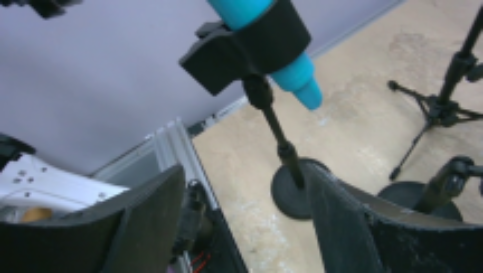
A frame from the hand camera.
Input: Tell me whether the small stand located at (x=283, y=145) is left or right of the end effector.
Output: Right, no doubt.
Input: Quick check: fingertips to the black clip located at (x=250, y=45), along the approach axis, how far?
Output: Around 7.5 centimetres forward.
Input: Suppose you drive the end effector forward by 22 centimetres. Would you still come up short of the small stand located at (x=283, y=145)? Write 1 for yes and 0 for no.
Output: 0
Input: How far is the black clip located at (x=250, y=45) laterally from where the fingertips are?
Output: Around 0.5 centimetres to the right.
